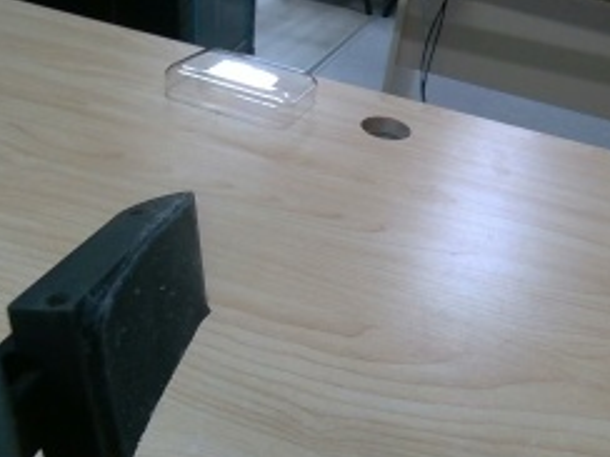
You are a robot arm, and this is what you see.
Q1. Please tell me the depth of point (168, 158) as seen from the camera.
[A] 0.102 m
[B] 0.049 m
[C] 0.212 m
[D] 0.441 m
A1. D

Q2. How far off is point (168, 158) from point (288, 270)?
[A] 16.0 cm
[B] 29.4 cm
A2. A

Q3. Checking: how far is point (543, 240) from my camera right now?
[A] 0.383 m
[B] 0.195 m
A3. A

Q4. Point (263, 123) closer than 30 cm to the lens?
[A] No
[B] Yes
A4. A

